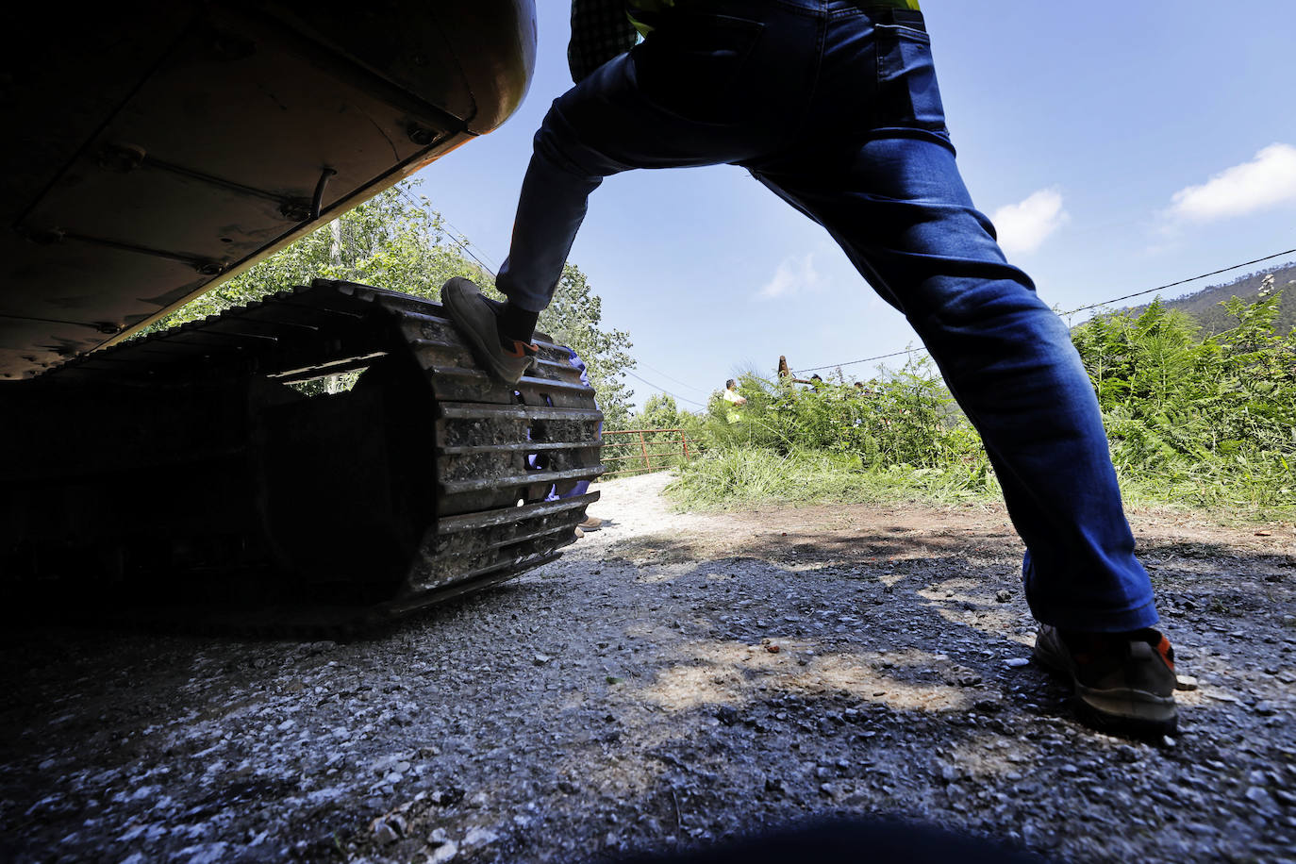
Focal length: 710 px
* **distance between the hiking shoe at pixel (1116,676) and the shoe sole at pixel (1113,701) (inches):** 1.3
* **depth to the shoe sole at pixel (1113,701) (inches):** 36.6
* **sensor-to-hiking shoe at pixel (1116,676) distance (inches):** 37.0
